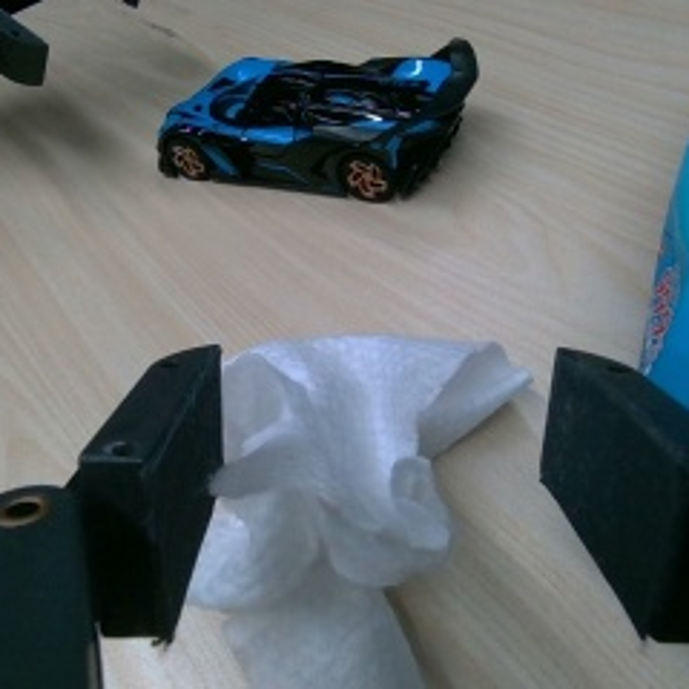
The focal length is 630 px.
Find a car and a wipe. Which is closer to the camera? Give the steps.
Car: at (331, 127), depth ≈ 24.1 cm
Wipe: at (348, 409), depth ≈ 13.6 cm
Depths: 13.6 < 24.1
Closer to the camera: wipe
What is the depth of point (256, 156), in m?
0.258
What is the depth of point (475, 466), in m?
0.165
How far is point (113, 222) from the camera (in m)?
0.278
